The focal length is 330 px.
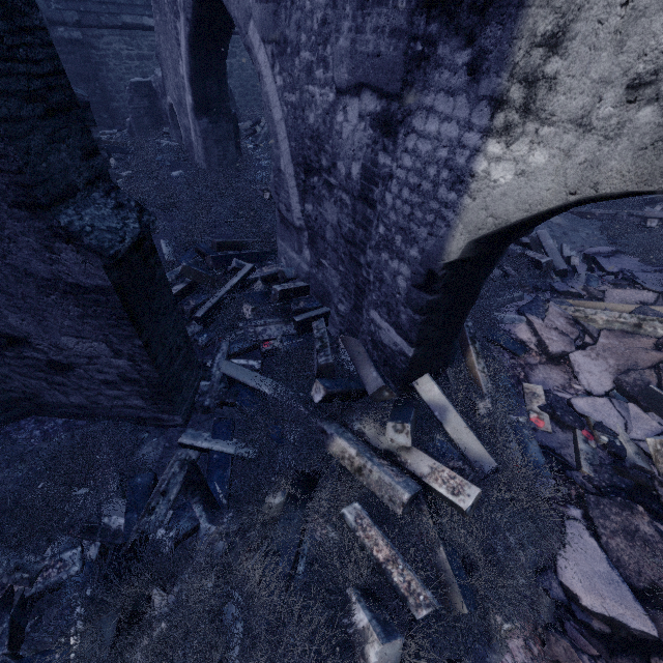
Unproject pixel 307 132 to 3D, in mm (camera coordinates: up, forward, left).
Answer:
(2162, 3594, 264)

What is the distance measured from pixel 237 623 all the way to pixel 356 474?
1345mm

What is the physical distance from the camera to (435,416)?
11.4ft

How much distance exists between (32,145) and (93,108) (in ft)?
43.4

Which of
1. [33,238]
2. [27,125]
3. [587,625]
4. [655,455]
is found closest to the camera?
[27,125]

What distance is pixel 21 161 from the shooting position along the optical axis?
179 cm

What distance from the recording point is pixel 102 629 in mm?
2277

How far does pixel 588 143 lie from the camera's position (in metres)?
1.56

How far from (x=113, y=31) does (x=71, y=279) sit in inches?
543

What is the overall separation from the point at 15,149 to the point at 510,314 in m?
5.68

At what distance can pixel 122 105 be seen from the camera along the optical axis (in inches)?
472

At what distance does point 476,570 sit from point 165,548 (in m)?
2.46

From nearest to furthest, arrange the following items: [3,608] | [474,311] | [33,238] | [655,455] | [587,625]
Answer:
[33,238] < [3,608] < [587,625] < [655,455] < [474,311]

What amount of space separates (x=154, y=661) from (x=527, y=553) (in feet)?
9.32

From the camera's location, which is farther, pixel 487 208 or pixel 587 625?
pixel 587 625

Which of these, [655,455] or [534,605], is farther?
[655,455]

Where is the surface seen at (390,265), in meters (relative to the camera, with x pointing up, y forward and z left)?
(0.62, 3.12, -0.55)

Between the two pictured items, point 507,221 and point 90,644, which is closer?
point 507,221

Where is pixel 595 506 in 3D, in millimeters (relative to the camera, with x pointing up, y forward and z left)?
(-1666, 3164, -2516)

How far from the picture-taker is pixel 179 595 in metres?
2.42

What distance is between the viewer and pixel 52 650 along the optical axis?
2.24 m

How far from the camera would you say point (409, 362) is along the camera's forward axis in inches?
134

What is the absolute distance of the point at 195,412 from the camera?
12.3 feet
